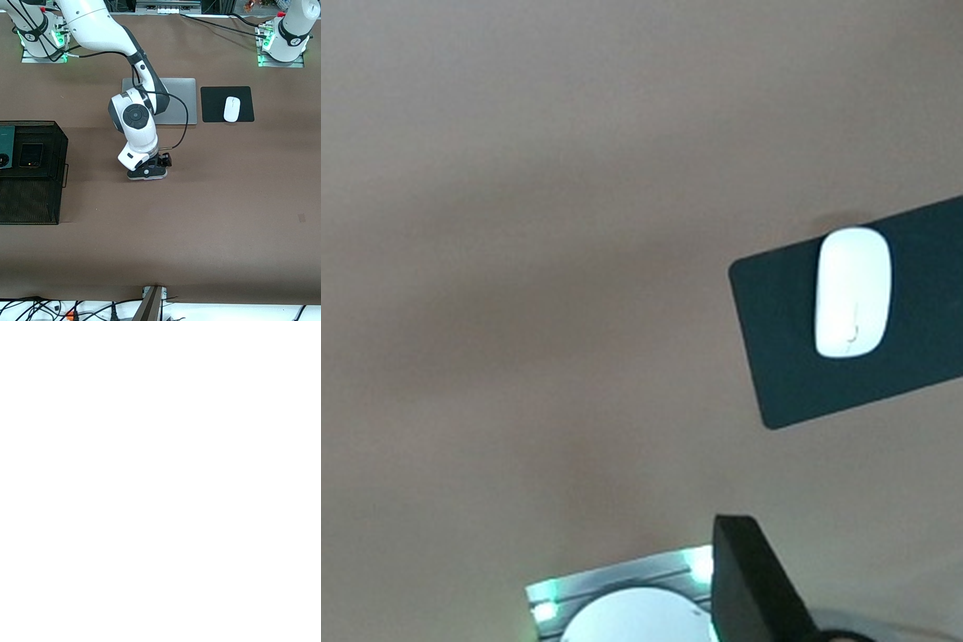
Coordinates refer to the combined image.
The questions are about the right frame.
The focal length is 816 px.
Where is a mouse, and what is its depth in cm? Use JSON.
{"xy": [853, 292], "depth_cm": 65.7}
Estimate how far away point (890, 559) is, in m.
0.759
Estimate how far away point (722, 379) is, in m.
0.694
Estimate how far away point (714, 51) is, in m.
0.613
